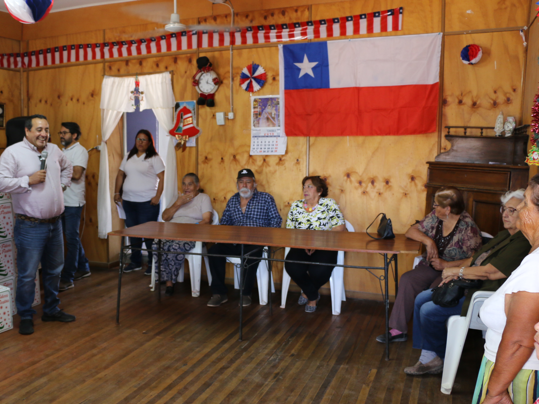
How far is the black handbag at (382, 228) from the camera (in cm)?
357.8
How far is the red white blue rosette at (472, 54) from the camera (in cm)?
399.4
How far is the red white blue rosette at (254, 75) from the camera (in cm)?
486.7
